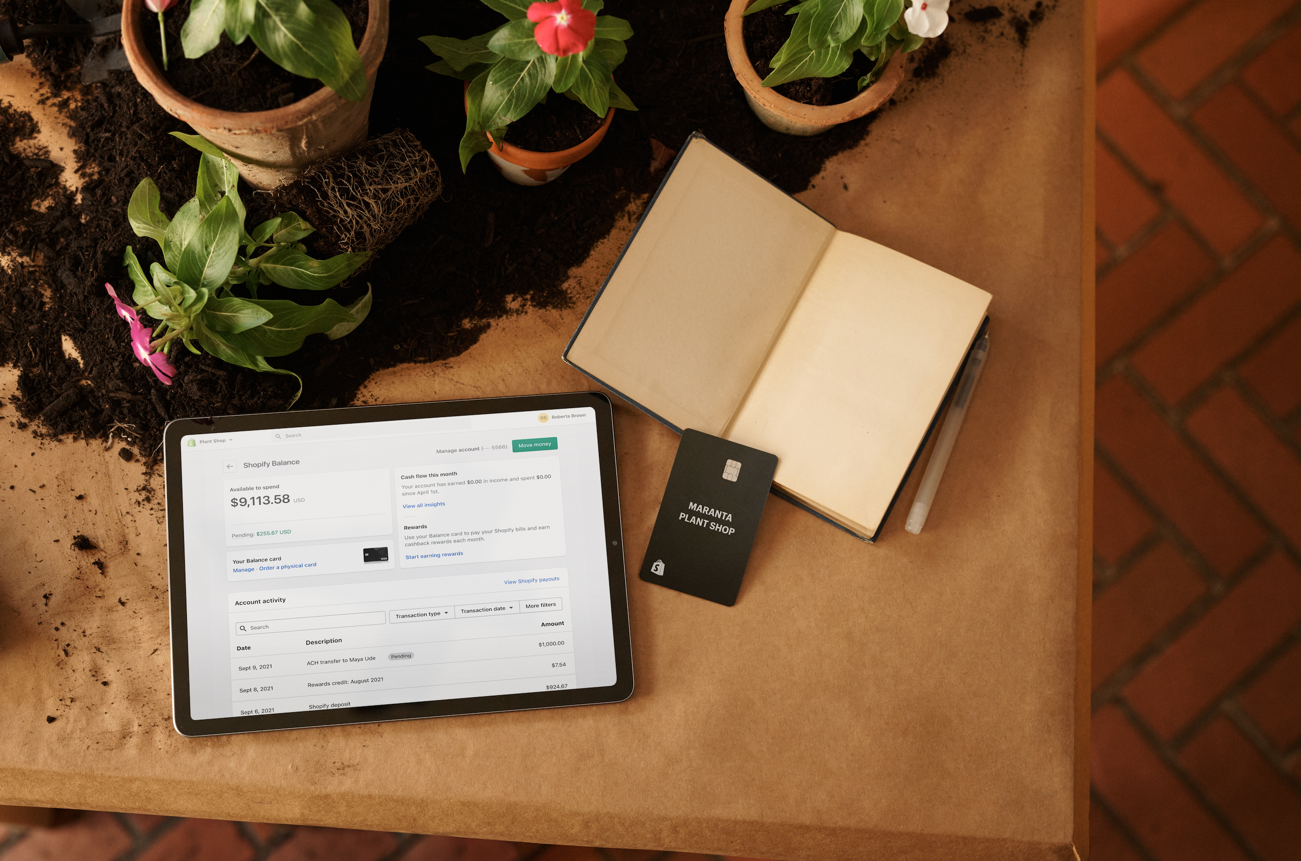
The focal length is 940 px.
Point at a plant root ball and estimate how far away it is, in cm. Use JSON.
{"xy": [366, 192], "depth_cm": 46.8}
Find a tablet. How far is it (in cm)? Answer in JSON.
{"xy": [394, 563], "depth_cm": 50.7}
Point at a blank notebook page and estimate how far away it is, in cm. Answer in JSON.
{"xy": [859, 376], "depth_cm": 51.2}
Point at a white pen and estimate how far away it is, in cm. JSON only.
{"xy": [947, 438], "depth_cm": 53.1}
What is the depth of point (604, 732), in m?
0.514
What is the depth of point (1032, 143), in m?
0.552
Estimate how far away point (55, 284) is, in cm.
51.8
